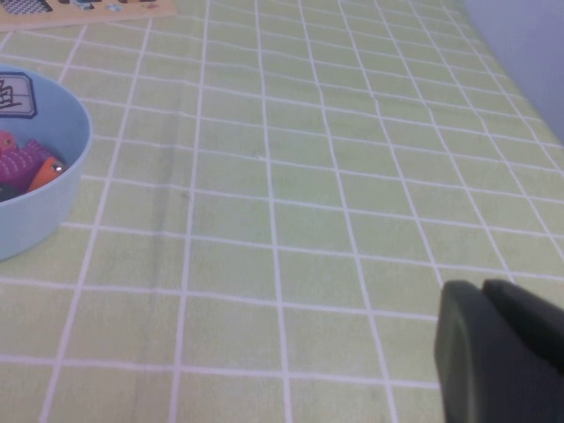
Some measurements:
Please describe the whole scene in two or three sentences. A pale green surface patterned with light grid lines fills most of the view, and much of it is empty. At the left edge, a partly visible round blue container holds small items in red, purple and dark colours, while part of a tan object with dark marks appears at the top left. A dark part of the gripper is visible at the lower right, and a plain bluish-grey area lies beyond the surface at the upper right.
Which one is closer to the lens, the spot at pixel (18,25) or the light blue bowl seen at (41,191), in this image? The light blue bowl seen at (41,191).
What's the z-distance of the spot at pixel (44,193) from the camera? 25.1 centimeters.
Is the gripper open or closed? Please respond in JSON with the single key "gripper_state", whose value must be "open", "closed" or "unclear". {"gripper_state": "unclear"}
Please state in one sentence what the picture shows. The picture shows a pale green surface with a grid of light lines, a blue container holding several small items at the left edge, and a dark gripper part at the lower right.
